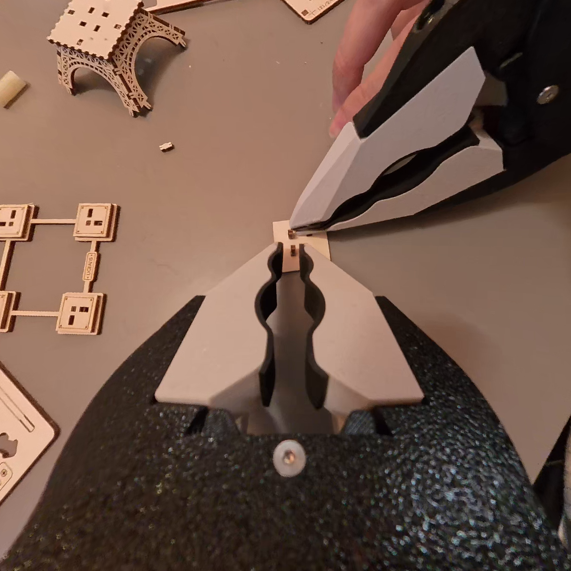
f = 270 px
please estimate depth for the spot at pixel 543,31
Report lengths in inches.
2.8

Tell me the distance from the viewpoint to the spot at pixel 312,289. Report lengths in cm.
10.3

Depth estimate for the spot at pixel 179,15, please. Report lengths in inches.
7.8

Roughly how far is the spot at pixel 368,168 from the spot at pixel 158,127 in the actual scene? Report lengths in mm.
155

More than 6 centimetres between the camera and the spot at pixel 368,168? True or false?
true

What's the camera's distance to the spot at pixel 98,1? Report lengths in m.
0.166

